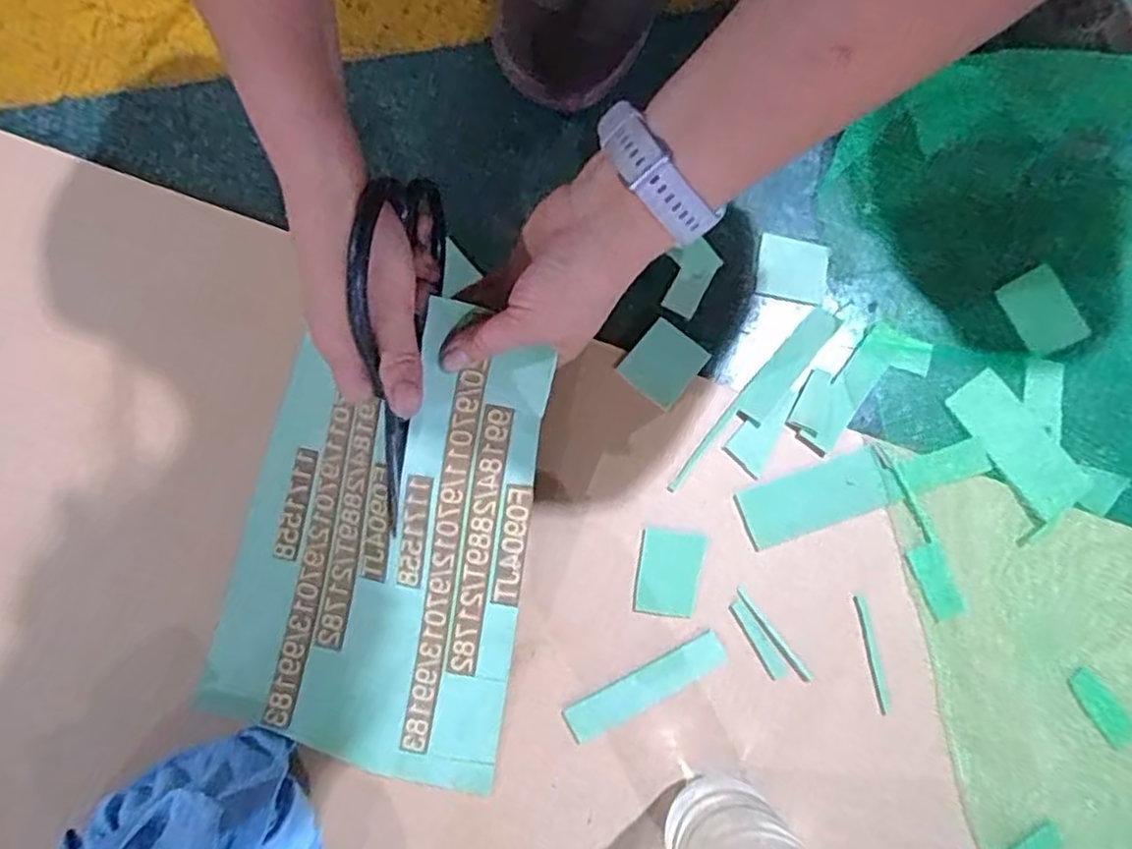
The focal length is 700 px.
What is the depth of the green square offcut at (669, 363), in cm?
44.7
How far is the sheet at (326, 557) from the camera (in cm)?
40.0
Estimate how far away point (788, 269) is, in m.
0.465
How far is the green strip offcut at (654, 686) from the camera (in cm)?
41.2
